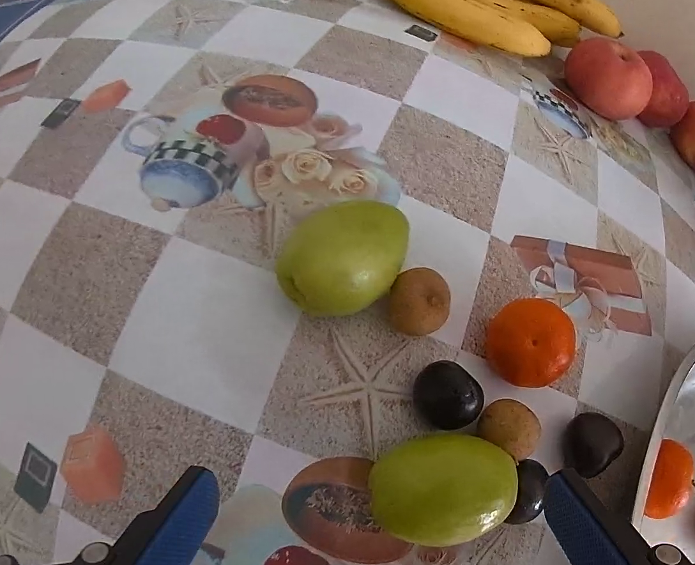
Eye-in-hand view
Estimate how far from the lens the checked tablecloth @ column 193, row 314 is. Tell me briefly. The z-distance from the camera to the checked tablecloth @ column 193, row 314 is 14.7 centimetres.
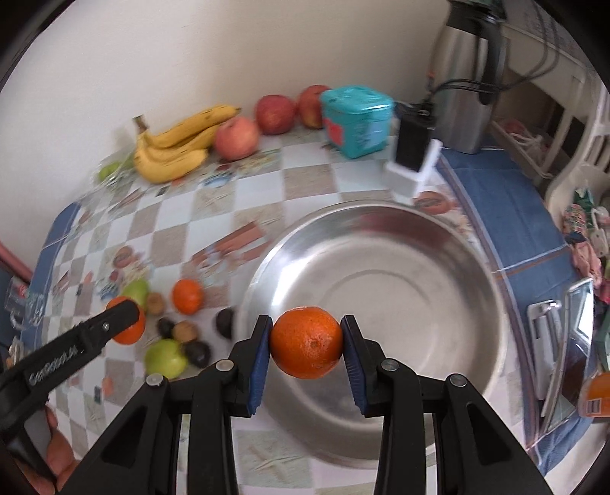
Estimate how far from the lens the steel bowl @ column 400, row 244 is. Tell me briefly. The z-distance from the camera to the steel bowl @ column 400, row 244 is 22.4 centimetres.
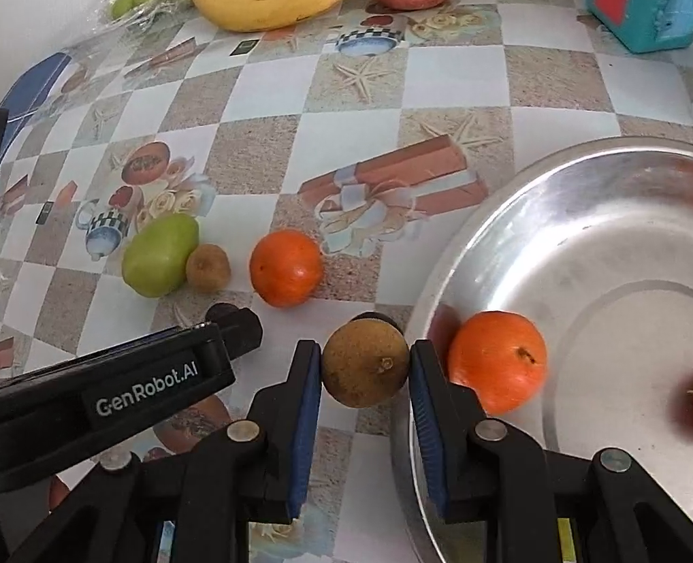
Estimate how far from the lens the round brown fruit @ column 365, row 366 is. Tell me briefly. The z-distance from the camera to the round brown fruit @ column 365, row 366 is 12.1 centimetres.
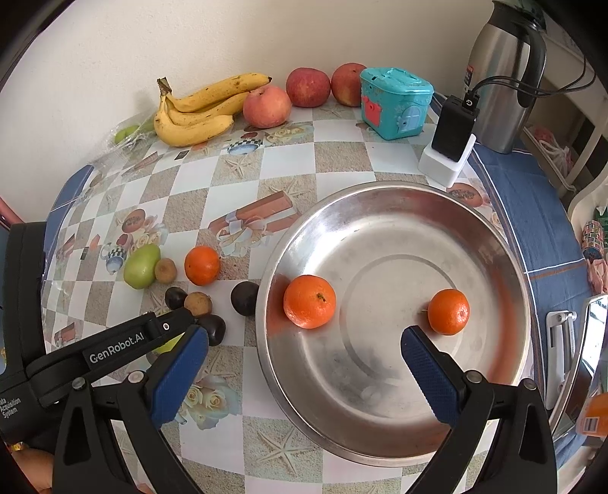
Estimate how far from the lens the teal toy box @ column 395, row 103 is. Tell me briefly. The z-distance from the camera to the teal toy box @ column 395, row 103 is 21.2 centimetres.
